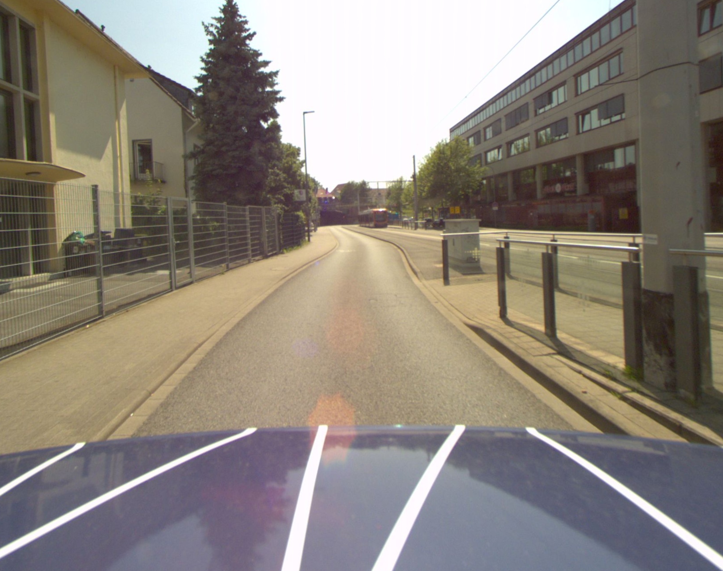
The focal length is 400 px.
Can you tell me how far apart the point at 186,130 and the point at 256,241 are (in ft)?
27.2

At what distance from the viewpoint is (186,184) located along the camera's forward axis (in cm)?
2024

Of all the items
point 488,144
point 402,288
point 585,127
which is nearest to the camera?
point 402,288

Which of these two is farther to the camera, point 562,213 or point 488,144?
point 488,144

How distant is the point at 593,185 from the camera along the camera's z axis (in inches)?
1519

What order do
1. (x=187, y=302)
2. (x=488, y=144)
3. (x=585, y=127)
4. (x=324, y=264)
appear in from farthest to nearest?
(x=488, y=144) > (x=585, y=127) > (x=324, y=264) > (x=187, y=302)

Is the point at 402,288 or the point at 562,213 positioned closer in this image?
the point at 402,288

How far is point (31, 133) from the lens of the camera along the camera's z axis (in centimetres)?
926

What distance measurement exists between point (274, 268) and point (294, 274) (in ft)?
5.91

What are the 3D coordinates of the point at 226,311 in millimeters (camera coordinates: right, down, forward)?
(-2558, 475, 7579)

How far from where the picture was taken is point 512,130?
1977 inches

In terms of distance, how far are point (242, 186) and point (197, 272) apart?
8.83 metres

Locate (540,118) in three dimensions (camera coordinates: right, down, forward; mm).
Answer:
(19251, -18086, 43638)

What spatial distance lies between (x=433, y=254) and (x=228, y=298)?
38.0 feet

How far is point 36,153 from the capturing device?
9392mm

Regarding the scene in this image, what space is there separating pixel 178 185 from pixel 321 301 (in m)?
15.2

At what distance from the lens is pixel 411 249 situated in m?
21.8

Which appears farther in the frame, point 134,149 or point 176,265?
point 134,149

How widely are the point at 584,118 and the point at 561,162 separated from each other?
5632 mm

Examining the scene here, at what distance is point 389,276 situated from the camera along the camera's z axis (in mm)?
12743

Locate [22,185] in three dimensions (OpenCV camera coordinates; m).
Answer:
(-8.27, -2.37, 8.90)

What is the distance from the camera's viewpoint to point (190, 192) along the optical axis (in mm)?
20545

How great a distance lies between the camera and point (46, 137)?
30.9 feet
